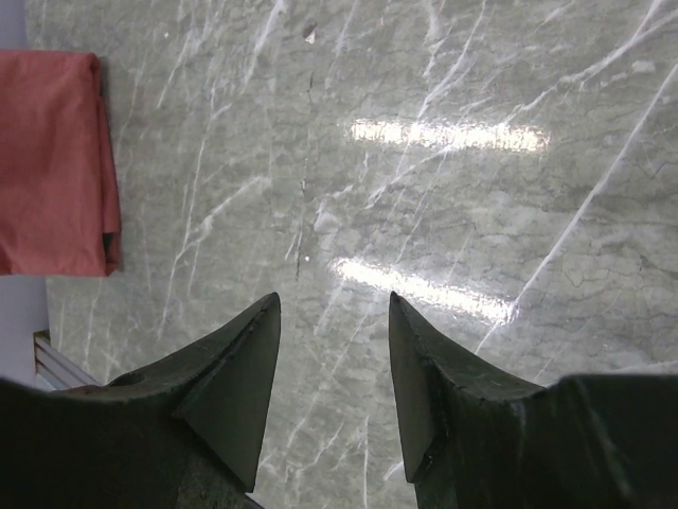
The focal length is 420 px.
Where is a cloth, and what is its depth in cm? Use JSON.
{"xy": [59, 206], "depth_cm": 46.9}
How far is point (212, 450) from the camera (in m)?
0.08
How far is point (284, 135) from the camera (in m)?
0.32
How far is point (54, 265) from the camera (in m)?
0.48
